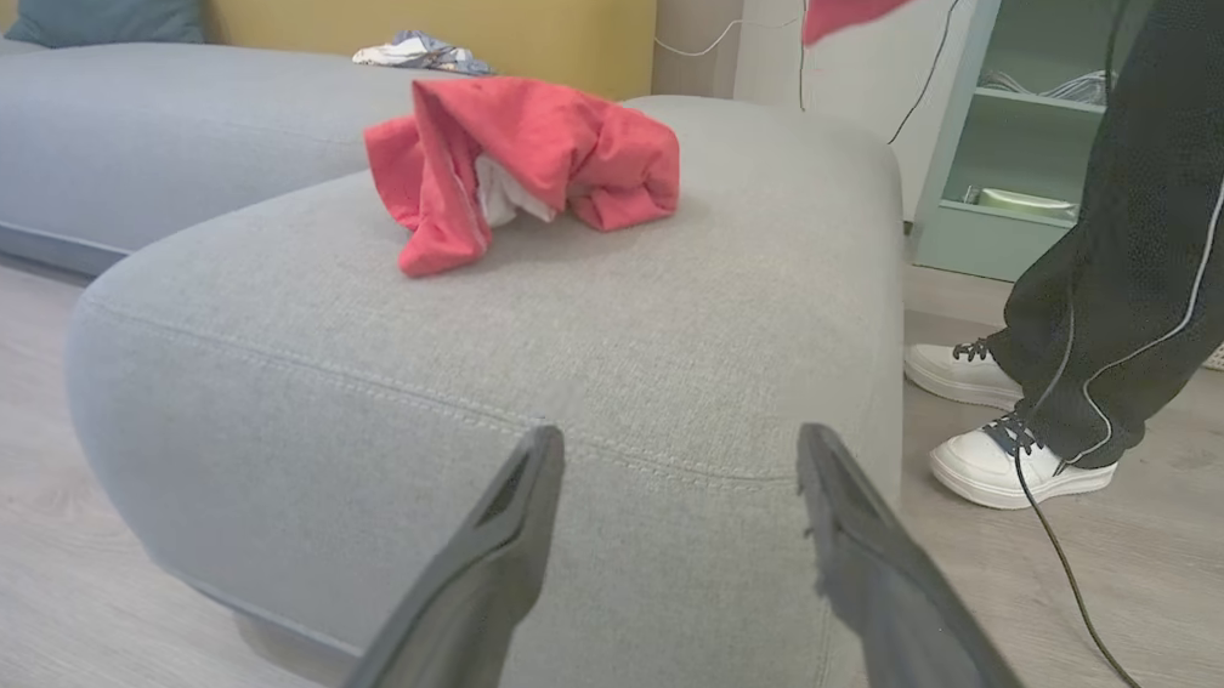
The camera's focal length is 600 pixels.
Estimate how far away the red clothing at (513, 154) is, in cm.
39.2
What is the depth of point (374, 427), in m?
0.31
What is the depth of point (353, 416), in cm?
30.8
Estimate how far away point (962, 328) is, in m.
1.24
